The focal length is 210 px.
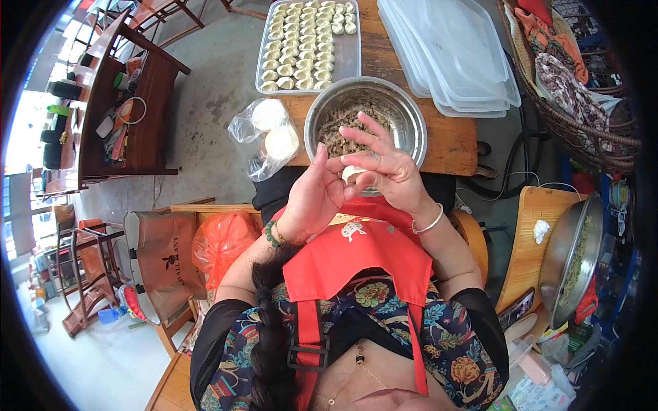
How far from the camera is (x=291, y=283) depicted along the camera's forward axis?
0.805ft

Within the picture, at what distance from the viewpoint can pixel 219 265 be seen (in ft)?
1.717

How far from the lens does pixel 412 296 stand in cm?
22.3

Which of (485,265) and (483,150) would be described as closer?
(485,265)

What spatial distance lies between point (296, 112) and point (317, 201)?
0.979 feet

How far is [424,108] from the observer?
465 mm

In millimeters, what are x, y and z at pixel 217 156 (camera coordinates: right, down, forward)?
(-613, -257, 1052)

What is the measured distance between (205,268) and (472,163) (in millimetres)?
821

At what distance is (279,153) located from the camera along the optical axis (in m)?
0.434

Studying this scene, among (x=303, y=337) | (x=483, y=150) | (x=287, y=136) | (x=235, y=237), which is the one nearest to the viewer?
(x=303, y=337)

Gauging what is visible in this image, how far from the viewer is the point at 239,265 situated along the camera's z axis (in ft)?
1.107

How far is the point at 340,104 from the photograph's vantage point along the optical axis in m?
0.445

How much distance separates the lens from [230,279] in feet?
1.111

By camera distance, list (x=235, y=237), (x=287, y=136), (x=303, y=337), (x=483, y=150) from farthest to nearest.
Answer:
(x=483, y=150) > (x=235, y=237) > (x=287, y=136) > (x=303, y=337)

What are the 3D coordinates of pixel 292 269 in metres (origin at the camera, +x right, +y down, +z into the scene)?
(-0.045, 0.089, 0.268)

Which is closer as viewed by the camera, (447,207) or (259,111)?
(259,111)

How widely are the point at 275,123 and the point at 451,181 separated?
495mm

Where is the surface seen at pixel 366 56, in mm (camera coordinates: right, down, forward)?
(106, -386, 454)

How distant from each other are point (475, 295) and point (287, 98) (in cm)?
57.0

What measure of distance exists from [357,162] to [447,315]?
8.77 inches

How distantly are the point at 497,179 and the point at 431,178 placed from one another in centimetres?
93.5

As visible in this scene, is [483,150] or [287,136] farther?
[483,150]

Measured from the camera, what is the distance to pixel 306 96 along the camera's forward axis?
474 millimetres
